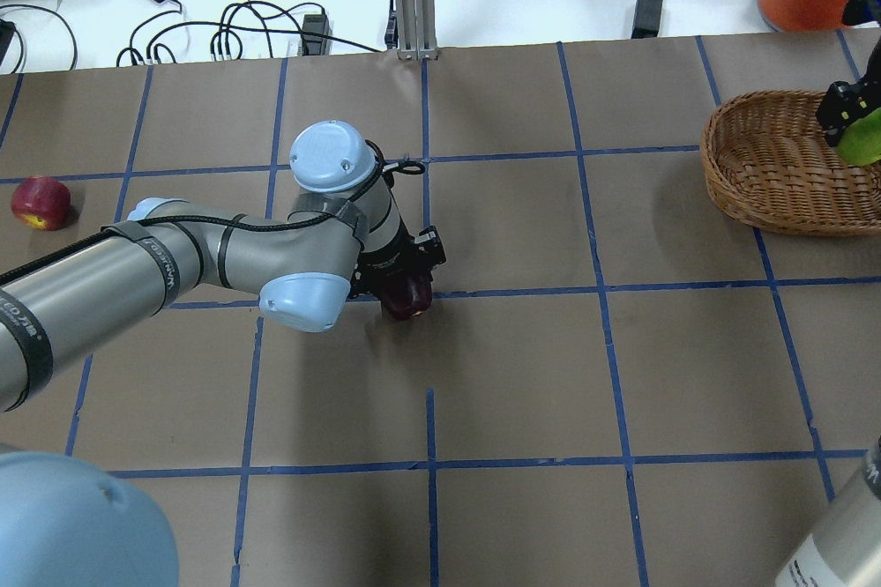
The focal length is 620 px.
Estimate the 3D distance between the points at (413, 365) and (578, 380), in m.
0.22
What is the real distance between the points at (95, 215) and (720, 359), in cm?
95.5
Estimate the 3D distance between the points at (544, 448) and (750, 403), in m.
0.28
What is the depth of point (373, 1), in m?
1.24
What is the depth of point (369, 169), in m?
0.59
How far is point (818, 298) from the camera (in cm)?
84.7
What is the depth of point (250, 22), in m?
1.23
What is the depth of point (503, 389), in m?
0.82
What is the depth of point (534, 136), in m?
0.99
